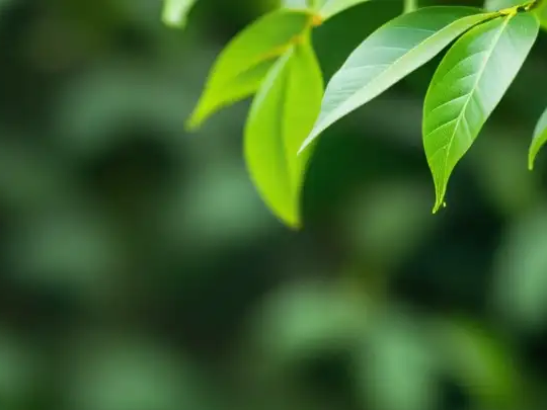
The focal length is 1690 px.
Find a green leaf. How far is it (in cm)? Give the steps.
Location: (471, 90)
Edge pixels: (434, 211), (515, 13)
Size in pixels = √((515 − 434)² + (211 − 13)²) = 214 px
Actual size ≈ 5.0 cm
Distance from the camera = focal length × actual size ÷ size in pixels = 1690 × 5.0 ÷ 214 = 39.5 cm
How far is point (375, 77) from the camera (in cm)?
39.4
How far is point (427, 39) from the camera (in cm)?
39.9
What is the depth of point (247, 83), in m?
0.47
